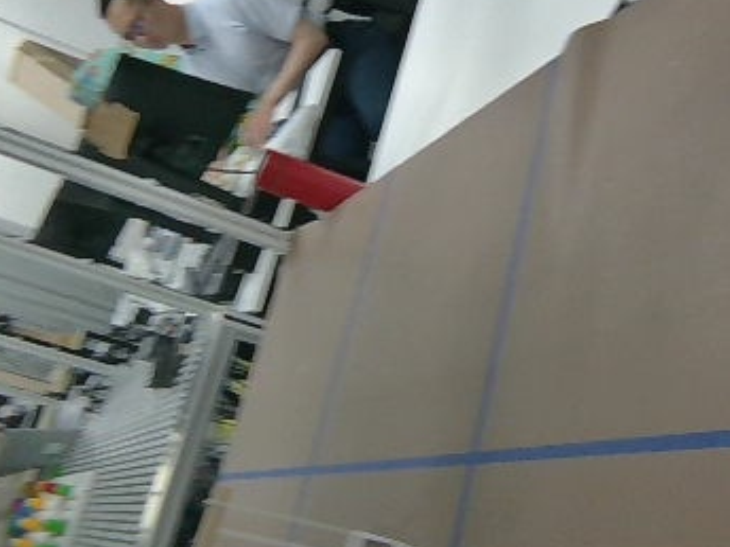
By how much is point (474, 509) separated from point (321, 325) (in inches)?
16.70

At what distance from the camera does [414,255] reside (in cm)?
95.2

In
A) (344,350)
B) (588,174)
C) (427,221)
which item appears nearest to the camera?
(588,174)

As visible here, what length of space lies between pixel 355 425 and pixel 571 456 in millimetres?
339

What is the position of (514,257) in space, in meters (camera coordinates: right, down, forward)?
(0.121, -0.013, 0.785)

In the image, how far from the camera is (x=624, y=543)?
57.8cm

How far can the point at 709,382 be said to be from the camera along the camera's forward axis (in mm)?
552

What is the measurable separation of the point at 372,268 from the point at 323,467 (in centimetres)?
20.7

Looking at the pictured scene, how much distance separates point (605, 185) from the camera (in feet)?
2.301

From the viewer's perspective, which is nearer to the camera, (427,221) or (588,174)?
(588,174)

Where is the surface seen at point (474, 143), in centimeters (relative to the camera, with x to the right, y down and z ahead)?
(10.3, -12.4, 91.7)

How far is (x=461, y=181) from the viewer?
91.4cm

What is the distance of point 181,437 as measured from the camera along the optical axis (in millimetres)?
1411

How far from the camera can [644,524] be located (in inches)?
22.38

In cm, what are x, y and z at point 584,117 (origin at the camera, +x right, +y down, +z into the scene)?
(17.3, -12.2, 75.3)

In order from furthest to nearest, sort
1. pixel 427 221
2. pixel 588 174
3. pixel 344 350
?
pixel 344 350 → pixel 427 221 → pixel 588 174

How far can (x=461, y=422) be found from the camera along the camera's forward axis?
78.1cm

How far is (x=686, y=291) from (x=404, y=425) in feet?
1.117

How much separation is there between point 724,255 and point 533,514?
21.9 centimetres

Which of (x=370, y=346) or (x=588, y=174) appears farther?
(x=370, y=346)

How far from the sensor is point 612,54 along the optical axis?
29.38 inches

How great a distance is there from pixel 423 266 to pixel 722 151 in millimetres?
380

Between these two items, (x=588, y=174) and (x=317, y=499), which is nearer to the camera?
(x=588, y=174)
